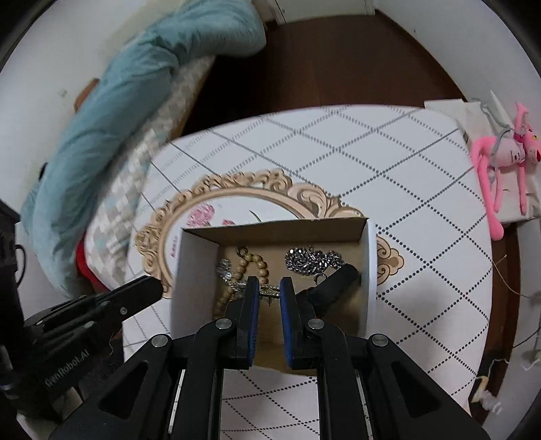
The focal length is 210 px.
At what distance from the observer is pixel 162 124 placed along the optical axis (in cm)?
42.5

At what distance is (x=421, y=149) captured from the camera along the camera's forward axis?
0.20m

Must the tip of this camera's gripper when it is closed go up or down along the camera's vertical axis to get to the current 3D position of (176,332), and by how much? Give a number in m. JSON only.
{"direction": "down", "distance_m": 0.066}

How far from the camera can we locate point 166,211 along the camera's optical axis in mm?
318

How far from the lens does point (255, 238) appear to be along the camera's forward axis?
0.21 meters

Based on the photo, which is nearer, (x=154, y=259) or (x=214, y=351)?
(x=214, y=351)

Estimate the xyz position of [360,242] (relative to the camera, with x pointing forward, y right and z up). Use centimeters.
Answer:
(18.9, 8.9, -1.1)

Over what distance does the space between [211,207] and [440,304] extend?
1.016 feet

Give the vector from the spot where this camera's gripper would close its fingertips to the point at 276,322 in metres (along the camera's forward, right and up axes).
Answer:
(0.081, 0.007, -0.062)

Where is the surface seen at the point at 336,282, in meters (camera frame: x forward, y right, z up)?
(0.162, 0.056, -0.043)

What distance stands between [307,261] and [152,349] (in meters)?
0.17

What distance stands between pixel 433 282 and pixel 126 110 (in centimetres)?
61.8

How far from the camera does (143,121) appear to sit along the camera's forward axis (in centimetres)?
42.1

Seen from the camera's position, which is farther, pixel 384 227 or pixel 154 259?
pixel 154 259

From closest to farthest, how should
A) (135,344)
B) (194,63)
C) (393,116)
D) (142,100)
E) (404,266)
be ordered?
(404,266) < (393,116) < (135,344) < (142,100) < (194,63)

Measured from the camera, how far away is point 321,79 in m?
0.83

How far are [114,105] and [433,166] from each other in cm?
59.3

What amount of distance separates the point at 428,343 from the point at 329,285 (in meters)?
0.14

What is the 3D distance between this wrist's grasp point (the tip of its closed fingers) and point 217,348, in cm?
6.4

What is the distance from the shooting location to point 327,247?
20.9 centimetres

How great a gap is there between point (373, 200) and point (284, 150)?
0.13 metres

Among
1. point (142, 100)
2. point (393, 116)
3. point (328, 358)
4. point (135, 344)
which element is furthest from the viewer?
point (142, 100)

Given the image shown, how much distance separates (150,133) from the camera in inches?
16.08

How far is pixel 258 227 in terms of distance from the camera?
0.18m

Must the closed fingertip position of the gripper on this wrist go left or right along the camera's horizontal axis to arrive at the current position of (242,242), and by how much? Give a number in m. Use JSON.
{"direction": "left", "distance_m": 0.031}

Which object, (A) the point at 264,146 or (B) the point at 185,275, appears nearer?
(B) the point at 185,275

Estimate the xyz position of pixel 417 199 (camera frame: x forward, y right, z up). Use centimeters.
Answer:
(18.9, 16.5, 3.4)
